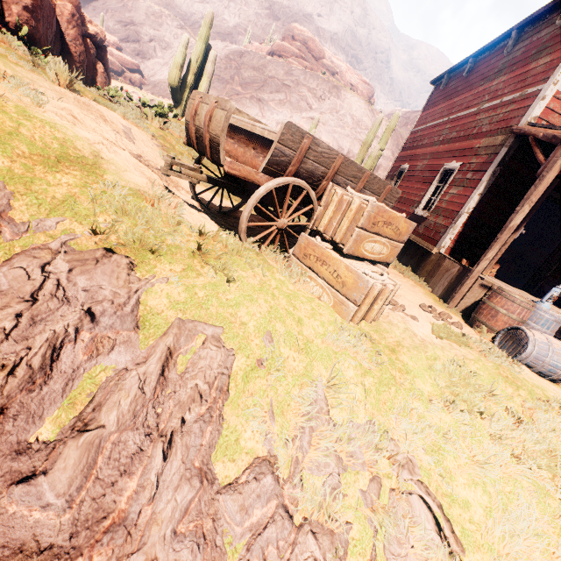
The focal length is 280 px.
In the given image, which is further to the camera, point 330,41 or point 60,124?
point 330,41

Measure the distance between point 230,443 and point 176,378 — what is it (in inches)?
19.5

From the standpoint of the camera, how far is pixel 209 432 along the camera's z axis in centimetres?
161

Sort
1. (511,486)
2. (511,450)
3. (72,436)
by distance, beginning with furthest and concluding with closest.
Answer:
(511,450)
(511,486)
(72,436)

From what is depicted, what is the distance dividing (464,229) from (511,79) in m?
4.25

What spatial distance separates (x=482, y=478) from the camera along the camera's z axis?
2.18 meters

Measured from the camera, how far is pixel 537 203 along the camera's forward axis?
5.63 meters

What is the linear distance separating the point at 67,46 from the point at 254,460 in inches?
426

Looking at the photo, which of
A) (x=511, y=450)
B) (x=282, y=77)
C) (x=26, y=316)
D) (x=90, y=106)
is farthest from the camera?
(x=282, y=77)

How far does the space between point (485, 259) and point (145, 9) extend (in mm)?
69767

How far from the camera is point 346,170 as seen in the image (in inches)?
151

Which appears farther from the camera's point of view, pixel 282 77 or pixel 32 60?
pixel 282 77

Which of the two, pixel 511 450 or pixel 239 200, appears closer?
pixel 511 450

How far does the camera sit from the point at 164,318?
1781 mm

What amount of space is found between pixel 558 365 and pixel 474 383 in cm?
276

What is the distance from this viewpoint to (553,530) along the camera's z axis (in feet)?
6.89

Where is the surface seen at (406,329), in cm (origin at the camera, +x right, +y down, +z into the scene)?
(152, 59, 340)

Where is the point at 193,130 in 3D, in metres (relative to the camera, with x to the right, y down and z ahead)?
(-1.07, -1.84, 3.43)

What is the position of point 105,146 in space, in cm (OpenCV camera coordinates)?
(-181, -138, 290)

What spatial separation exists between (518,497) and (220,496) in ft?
7.42

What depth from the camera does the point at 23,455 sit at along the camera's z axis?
1236mm

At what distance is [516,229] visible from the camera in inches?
230

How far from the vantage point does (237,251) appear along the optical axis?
2.48 m
